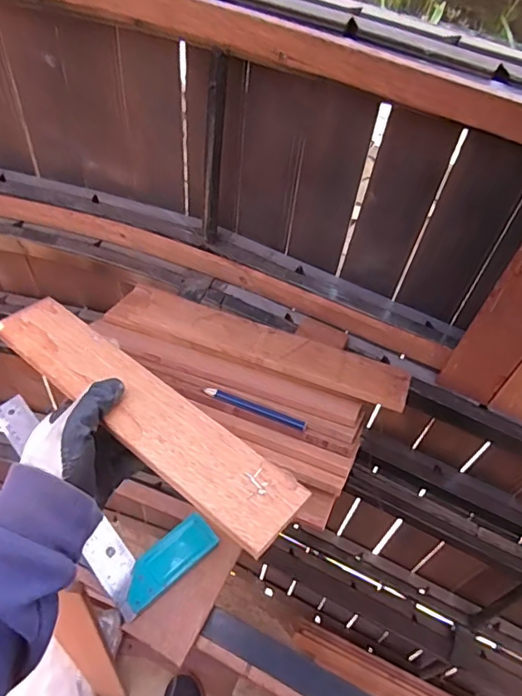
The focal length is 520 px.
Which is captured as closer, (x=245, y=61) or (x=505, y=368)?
(x=245, y=61)

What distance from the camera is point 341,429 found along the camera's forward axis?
540 millimetres

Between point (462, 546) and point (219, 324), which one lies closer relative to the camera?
point (219, 324)

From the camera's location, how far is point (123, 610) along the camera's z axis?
0.485 metres

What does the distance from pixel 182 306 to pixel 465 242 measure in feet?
1.119

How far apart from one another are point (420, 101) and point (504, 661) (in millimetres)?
1021

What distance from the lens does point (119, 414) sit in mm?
438

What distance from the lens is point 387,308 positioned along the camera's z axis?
0.686 meters

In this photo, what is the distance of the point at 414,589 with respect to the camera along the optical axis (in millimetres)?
1003

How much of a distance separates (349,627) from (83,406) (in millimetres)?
1058

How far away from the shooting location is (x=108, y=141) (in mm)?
708

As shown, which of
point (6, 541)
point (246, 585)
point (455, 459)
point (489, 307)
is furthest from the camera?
point (246, 585)

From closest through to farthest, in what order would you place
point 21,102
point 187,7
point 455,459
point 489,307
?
point 187,7
point 489,307
point 21,102
point 455,459

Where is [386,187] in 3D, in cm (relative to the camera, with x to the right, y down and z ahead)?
(14.3, -18.3, 59.0)

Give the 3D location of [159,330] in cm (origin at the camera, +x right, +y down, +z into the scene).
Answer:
(-12.1, -2.1, 61.9)

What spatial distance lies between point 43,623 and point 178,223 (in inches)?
21.42

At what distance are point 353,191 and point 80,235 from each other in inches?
15.83

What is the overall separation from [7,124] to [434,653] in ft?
3.841

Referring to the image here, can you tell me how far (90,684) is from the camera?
109.5 cm

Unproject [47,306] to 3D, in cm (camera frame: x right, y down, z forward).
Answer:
(-21.2, -4.2, 51.8)

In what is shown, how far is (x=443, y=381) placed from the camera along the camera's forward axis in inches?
25.49

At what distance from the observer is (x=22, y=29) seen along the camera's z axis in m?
0.616

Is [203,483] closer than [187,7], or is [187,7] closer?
[203,483]
